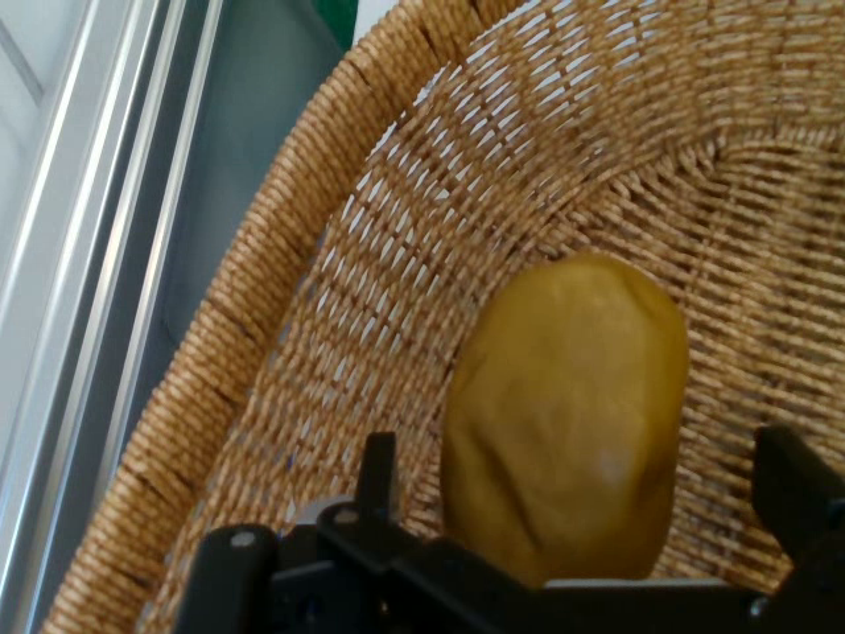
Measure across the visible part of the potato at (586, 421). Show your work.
Actual size ≈ 5.2 cm
Endpoints: (445, 406), (679, 432)
Apparent size = √((679 − 445)² + (432 − 406)²) = 235 px
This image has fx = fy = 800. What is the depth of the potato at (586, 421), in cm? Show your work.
Distance = focal length × actual size ÷ apparent size = 800 × 5.2 ÷ 235 = 17.7 cm
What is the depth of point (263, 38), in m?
0.552
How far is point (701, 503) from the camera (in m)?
0.207
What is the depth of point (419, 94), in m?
0.218
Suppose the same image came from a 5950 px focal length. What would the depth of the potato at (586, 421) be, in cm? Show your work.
Distance = focal length × actual size ÷ apparent size = 5950 × 5.2 ÷ 235 = 131.7 cm
